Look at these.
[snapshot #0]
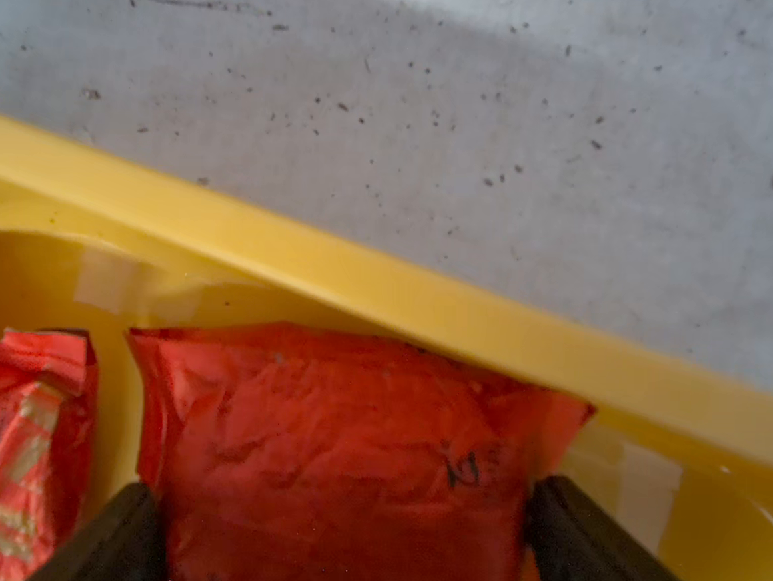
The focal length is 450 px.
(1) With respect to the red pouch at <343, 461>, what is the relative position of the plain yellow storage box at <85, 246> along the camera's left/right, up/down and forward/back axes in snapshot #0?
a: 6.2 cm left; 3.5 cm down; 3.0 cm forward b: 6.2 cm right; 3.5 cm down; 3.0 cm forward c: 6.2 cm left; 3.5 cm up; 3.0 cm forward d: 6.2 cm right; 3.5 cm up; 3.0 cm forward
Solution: c
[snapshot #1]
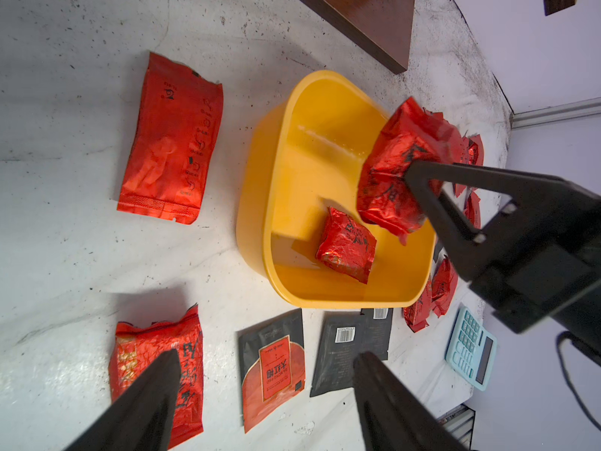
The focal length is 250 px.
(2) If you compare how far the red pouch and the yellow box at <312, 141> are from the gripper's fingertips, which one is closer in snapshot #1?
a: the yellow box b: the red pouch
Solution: b
